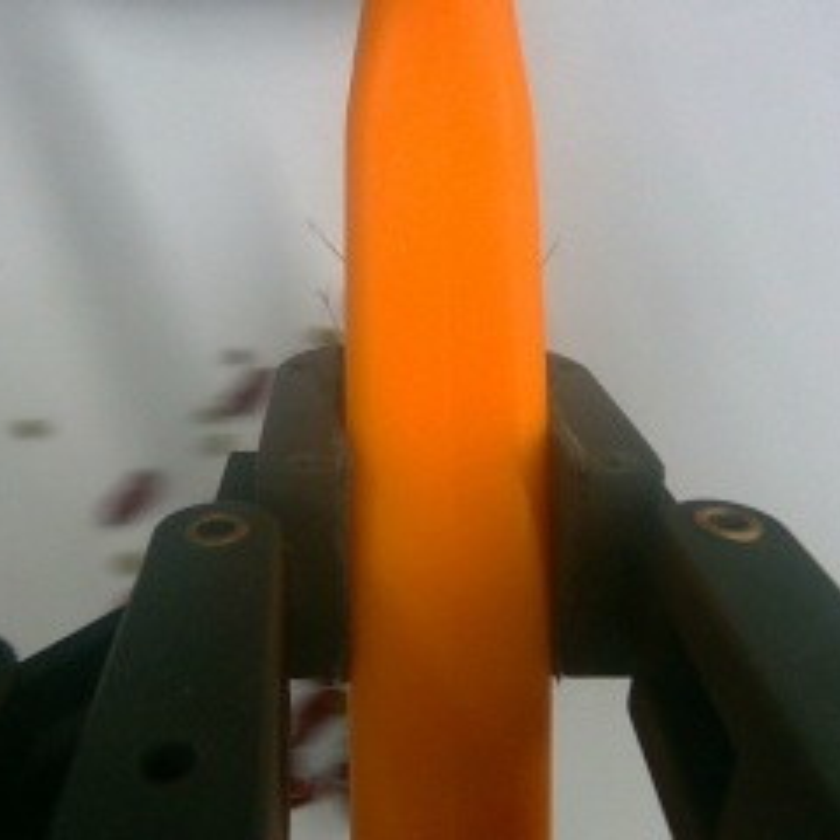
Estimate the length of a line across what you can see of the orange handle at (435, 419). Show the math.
True size ≈ 1.8 cm
Opposite edges: (348, 420), (544, 419)
Size in pixels = √((544 - 348)² + (420 - 419)²) = 196 px
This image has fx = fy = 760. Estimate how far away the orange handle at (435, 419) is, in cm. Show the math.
Distance from the camera = focal length · true size / size in pixels = 760 · 1.8 / 196 = 7.0 cm
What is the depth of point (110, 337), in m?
0.187
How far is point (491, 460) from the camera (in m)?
0.067
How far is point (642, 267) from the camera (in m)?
0.228
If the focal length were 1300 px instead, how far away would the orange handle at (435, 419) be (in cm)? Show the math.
Distance from the camera = focal length · true size / size in pixels = 1300 · 1.8 / 196 = 11.9 cm
